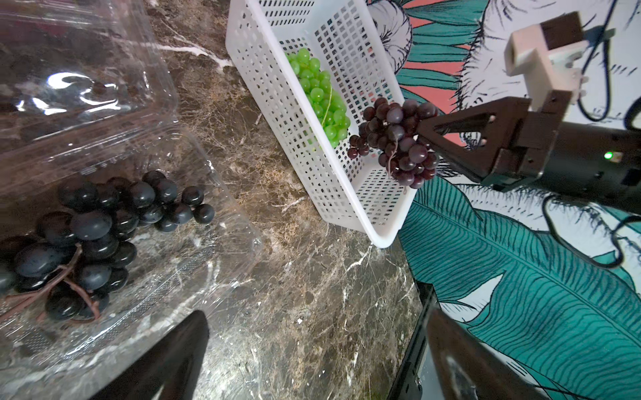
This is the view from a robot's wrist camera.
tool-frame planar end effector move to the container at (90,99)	19 cm left, 7 cm up.
